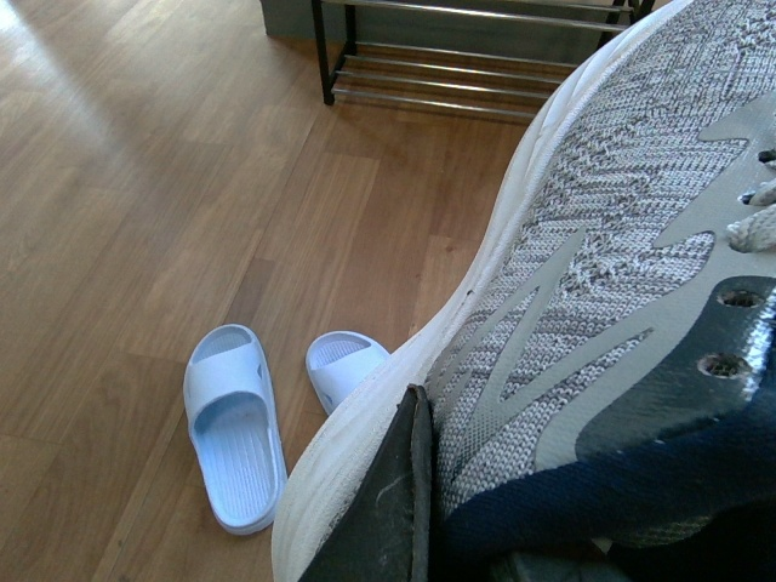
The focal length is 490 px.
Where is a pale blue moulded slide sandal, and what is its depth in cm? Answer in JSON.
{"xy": [227, 384], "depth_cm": 56.4}
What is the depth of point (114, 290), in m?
0.681
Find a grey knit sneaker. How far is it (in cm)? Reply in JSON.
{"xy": [602, 393], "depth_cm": 6.5}
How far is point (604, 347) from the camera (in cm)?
7.0
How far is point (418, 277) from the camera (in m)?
0.682
